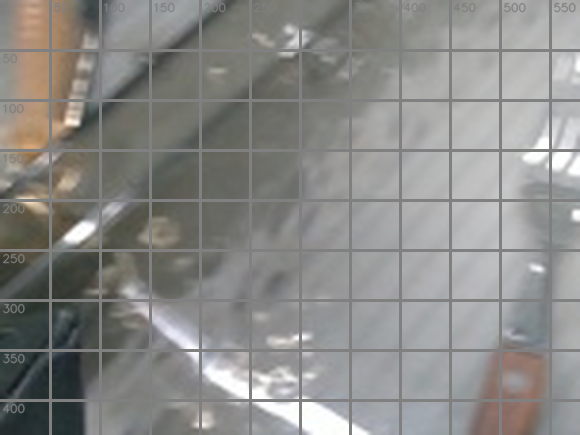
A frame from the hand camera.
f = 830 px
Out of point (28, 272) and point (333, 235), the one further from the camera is point (333, 235).
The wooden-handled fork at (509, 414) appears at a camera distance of 19 cm.
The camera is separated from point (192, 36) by 19 cm.
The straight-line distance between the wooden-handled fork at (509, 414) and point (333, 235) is 8 cm.
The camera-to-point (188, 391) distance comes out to 22 cm.
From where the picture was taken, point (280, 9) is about 21 cm away.
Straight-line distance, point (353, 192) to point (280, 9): 6 cm.
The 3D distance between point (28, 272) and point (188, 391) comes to 6 cm.
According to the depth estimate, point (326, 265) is 24 cm from the camera.
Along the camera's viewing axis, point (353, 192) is 24 cm out.
